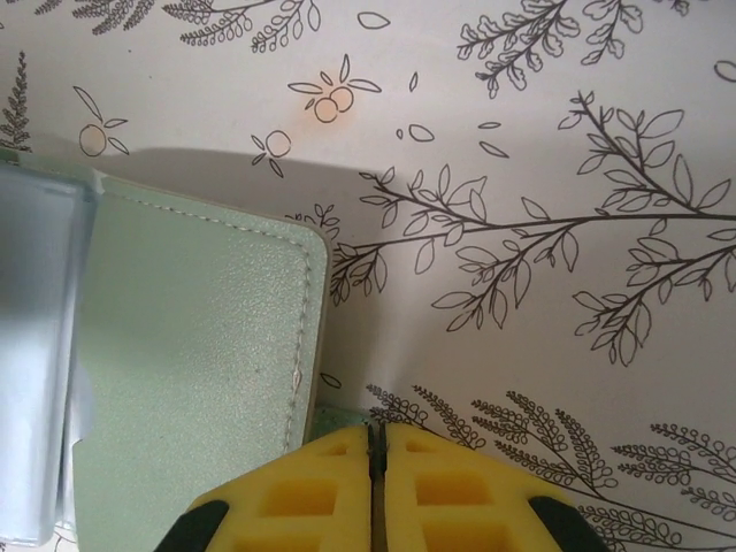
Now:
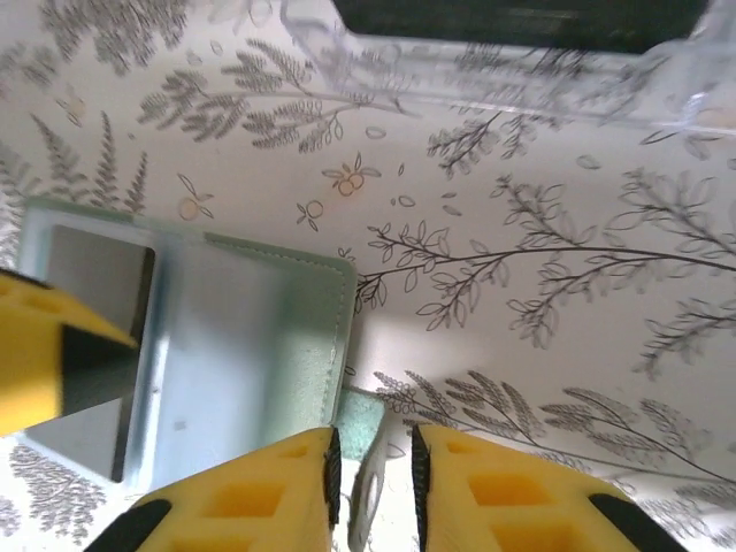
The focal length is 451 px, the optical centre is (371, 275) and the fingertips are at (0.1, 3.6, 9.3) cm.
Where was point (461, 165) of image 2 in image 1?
[514, 74]
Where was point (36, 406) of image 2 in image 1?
out of view
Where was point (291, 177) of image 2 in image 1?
[242, 92]
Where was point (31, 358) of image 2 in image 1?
out of view
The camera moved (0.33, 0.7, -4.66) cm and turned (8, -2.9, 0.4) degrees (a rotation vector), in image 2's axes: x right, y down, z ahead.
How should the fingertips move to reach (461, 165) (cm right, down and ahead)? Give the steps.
In image 1: (514, 74)
Lens distortion: small
Corrected for the turn = (514, 74) rotated by (-8, 2.9, -0.4) degrees = (530, 142)
Parallax in x = 530 - 461 = 69 px
Pixels from centre = 530 - 371 = 159 px
Depth = (focal length * move right - pixels from centre * move ahead) / parallax = (451 * 0.33 - 159 * (-4.66)) / 69 = (148.83 - (-740.94)) / 69 = 889.77 / 69 = 12.9 cm
Right of the camera = (x - centre x) * depth / focal length = (461 - 371) * 12.9 / 451 = 2.6 cm
Down from the camera = (y - centre y) * depth / focal length = (165 - 275) * 12.9 / 451 = -3.1 cm
From the fingertips = (right, down, depth) - fingertips = (2.6, -3.1, 12.9) - (0.1, 3.6, 9.3) = (2.5, -6.7, 3.6) cm
Between the fingers? no
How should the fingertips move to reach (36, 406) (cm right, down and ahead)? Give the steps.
In image 1: out of view, so can't triangulate
Estimated depth ≈ 12.2 cm
Right of the camera = (x - centre x) * depth / focal length = (36 - 371) * 12.2 / 451 = -9.1 cm
Down from the camera = (y - centre y) * depth / focal length = (406 - 275) * 12.2 / 451 = 3.5 cm
From the fingertips = (right, down, depth) - fingertips = (-9.1, 3.5, 12.2) - (0.1, 3.6, 9.3) = (-9.2, -0.1, 2.9) cm
Between the fingers? no
